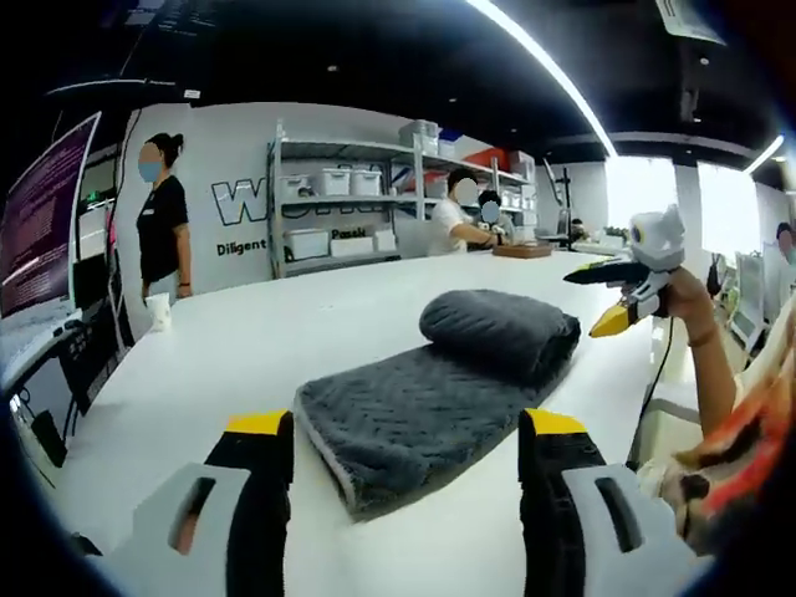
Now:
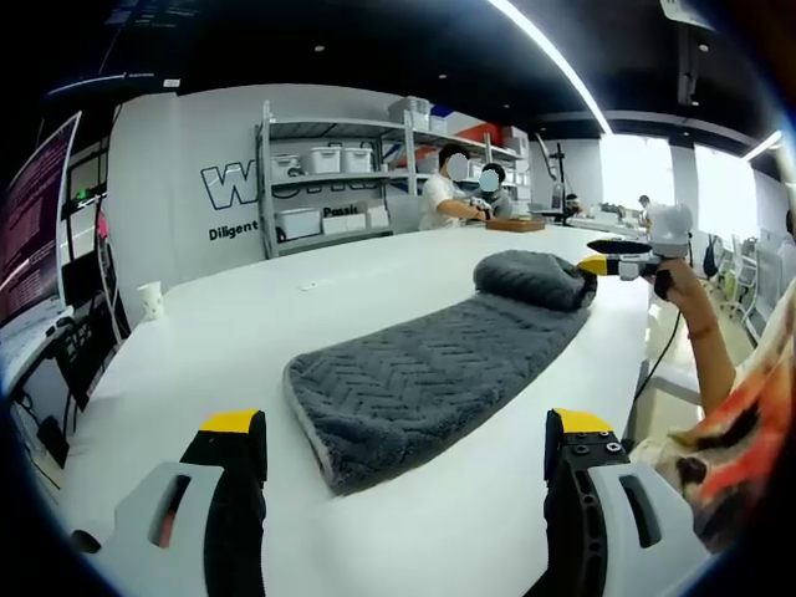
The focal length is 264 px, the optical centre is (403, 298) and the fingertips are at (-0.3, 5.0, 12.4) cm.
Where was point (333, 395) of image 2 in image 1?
[348, 421]
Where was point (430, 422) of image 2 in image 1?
[448, 447]
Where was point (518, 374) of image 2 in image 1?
[526, 399]
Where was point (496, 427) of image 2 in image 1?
[508, 450]
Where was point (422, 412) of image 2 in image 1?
[439, 437]
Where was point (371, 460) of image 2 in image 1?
[393, 486]
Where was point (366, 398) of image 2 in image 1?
[382, 424]
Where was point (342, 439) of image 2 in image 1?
[363, 466]
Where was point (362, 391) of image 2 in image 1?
[377, 417]
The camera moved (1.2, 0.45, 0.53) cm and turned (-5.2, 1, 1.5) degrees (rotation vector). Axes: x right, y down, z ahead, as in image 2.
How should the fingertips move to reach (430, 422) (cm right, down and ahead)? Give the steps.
Same point in image 1: (448, 447)
Lens distortion: too large to triangulate
Depth ≈ 16.6 cm
Right of the camera ≈ 1.9 cm
Down from the camera ≈ 8.5 cm
Offset = (right, down, depth) - fingertips = (1.9, 8.5, 16.6) - (-0.3, 5.0, 12.4) = (2.2, 3.5, 4.2) cm
Between the fingers? no
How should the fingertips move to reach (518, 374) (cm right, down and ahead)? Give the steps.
Same point in image 1: (526, 399)
Lens distortion: too large to triangulate
Depth ≈ 20.8 cm
Right of the camera ≈ 10.0 cm
Down from the camera ≈ 6.7 cm
Offset = (right, down, depth) - fingertips = (10.0, 6.7, 20.8) - (-0.3, 5.0, 12.4) = (10.3, 1.7, 8.4) cm
Between the fingers? no
